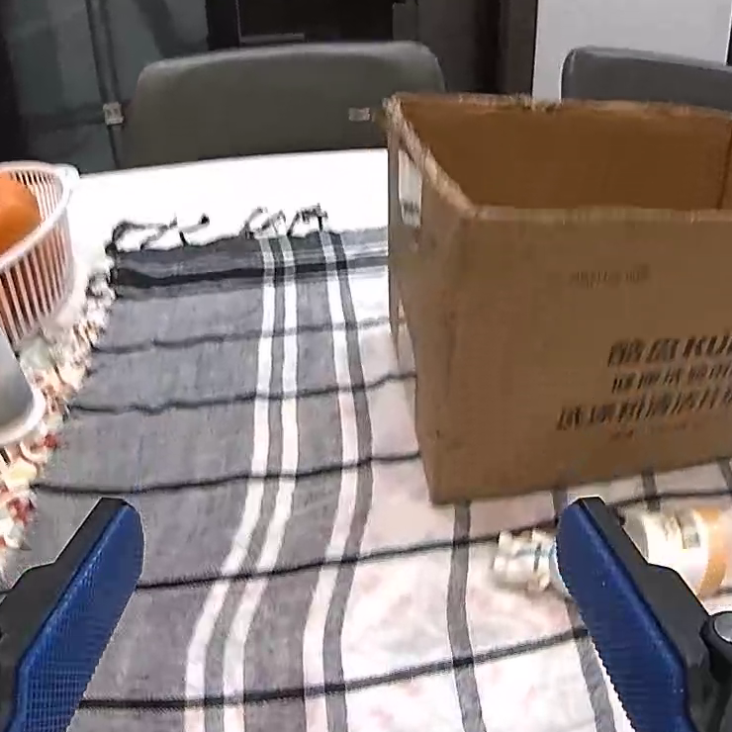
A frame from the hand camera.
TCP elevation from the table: 13 cm
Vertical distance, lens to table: 24 cm
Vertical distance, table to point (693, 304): 11 cm
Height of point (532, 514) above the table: 0 cm
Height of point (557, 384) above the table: 8 cm
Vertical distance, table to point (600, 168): 11 cm
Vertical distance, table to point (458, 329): 11 cm
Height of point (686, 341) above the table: 9 cm
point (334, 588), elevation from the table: 0 cm
